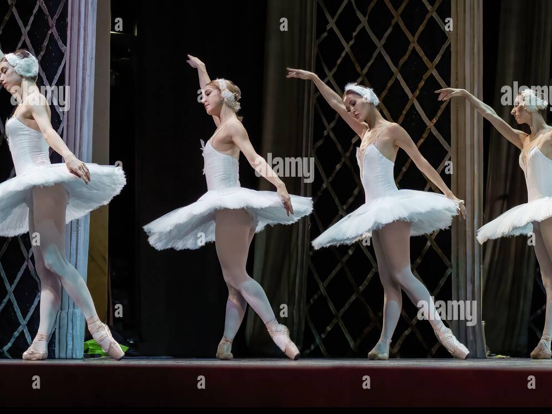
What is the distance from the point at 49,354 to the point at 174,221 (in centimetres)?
189

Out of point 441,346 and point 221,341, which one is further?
point 441,346

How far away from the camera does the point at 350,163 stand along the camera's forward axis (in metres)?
10.2

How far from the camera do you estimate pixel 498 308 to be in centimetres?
997

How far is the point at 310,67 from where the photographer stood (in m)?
9.91

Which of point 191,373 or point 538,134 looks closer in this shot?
point 191,373

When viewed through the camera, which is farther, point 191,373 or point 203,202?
point 203,202

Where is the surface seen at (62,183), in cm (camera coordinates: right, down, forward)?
(-98, -11, 749)

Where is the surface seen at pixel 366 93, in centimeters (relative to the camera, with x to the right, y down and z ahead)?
(45, -57, 818)

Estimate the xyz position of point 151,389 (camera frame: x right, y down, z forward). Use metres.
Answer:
(-0.49, 0.71, 6.36)

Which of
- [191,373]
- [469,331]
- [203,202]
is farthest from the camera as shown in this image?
[469,331]

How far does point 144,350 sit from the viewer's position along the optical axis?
973 centimetres

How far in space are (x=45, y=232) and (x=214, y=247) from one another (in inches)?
99.9

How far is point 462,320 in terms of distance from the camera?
31.0 feet

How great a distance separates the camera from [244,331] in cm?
990

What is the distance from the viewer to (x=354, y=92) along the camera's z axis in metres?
8.20

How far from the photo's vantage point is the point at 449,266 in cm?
986

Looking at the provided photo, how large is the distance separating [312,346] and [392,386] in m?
3.77

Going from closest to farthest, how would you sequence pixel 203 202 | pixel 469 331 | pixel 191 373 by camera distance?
pixel 191 373
pixel 203 202
pixel 469 331

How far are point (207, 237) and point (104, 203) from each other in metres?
0.57

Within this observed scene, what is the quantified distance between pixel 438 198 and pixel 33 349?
2027 mm

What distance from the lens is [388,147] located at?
8.01 meters

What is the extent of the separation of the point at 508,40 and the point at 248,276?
324 centimetres
